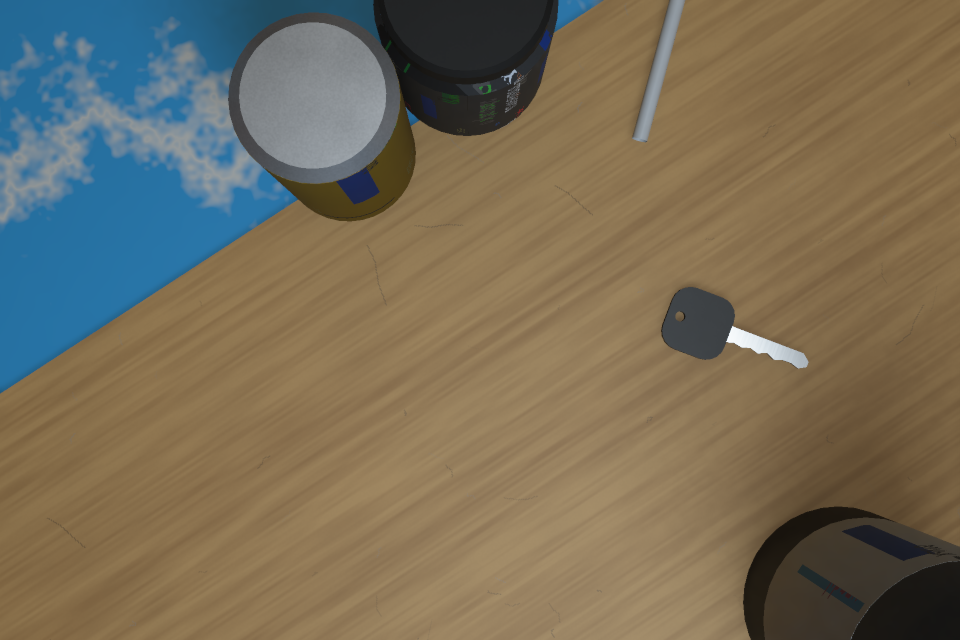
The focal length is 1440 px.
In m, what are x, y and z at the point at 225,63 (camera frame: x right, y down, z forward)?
(-0.102, -0.103, 0.576)

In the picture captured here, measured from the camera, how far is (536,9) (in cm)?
46.1

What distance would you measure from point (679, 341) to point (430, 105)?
140 millimetres

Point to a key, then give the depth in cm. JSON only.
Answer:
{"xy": [715, 329], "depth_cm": 56.9}

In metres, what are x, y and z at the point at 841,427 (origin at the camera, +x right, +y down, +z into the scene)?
(0.144, 0.043, 0.572)

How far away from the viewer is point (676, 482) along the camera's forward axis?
571 mm

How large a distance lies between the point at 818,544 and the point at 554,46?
0.22m

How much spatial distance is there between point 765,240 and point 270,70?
0.23 metres

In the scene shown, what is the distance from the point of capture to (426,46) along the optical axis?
460 mm

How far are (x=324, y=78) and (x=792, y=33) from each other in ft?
0.73

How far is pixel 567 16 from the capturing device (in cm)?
57.8

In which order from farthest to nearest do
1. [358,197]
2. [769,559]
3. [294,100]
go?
[769,559]
[358,197]
[294,100]

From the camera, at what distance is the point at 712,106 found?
0.57 m

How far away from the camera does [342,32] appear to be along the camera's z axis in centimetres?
44.0

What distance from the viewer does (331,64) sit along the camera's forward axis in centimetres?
44.0

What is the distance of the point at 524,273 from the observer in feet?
1.88

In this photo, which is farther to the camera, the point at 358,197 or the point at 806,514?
the point at 806,514
